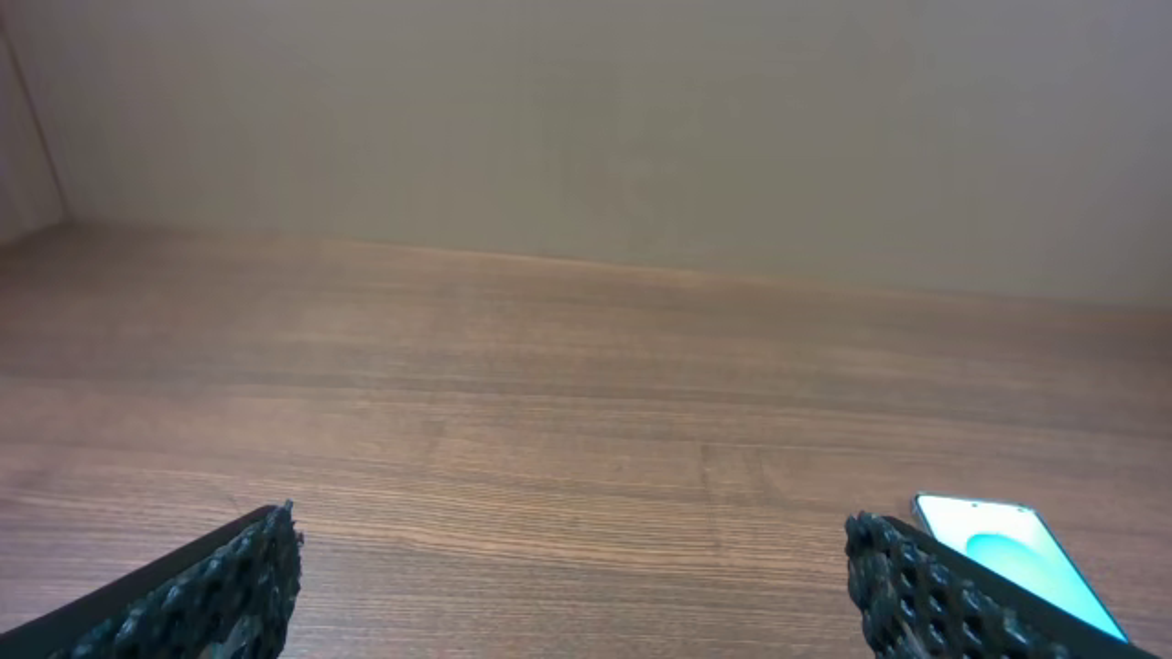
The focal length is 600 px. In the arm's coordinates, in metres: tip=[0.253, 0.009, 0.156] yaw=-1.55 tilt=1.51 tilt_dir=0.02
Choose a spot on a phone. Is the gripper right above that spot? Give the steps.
Phone: at (995, 529)
Spot straight below the gripper: below the picture
Error right in the picture ≈ 0.245 m
Error up in the picture ≈ 0.168 m
Picture right, in the arm's axes = (cos(yaw), sin(yaw)) = (cos(-1.55), sin(-1.55)) = (0.021, -1.000)
Picture up, in the arm's axes = (-sin(yaw), cos(yaw)) = (1.000, 0.021)
Move = error right × picture right + error up × picture up = 0.245 × (0.021, -1.000) + 0.168 × (1.000, 0.021) = (0.173, -0.241) m
Target = tip + move = (0.253, 0.009) + (0.173, -0.241) = (0.426, -0.232) m
Distance to move = √(0.173² + (-0.241)²) = 0.297 m
Lined up (within 0.02 m)? 0.297 ≥ 0.02, so no
